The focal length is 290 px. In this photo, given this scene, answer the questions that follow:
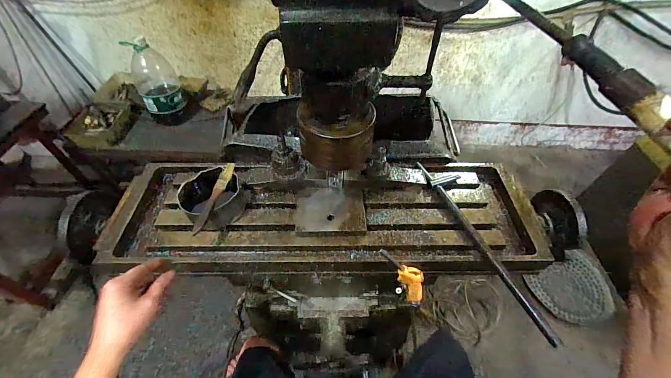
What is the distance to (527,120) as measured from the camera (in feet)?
6.092

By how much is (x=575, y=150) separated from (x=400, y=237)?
211.2 centimetres

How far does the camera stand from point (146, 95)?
1295 millimetres

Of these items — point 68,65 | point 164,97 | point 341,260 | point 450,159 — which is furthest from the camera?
point 68,65

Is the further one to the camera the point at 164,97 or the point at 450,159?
the point at 164,97

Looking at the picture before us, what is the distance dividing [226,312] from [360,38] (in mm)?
1297

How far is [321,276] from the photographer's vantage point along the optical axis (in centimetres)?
54.5

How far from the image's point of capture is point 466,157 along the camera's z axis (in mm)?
2039

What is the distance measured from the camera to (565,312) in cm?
133.1

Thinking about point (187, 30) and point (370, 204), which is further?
point (187, 30)

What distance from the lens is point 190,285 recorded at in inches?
50.83

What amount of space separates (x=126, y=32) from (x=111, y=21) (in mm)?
77

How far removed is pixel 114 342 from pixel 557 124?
232.0cm

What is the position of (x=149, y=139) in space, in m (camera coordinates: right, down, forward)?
(-0.880, -0.236, 1.398)

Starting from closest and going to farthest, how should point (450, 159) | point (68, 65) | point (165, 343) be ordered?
point (450, 159) < point (165, 343) < point (68, 65)

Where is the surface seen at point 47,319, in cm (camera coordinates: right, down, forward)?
(-123.5, 56.0, 126.5)

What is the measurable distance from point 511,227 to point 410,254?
231 mm

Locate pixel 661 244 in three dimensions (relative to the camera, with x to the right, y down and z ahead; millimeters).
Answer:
(231, 39, 209)

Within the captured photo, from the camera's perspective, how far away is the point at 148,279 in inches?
15.38

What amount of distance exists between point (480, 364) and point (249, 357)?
1070 millimetres

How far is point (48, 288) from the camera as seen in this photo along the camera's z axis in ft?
4.125

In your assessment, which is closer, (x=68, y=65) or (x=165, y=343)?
(x=165, y=343)

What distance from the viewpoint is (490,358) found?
122.8 centimetres
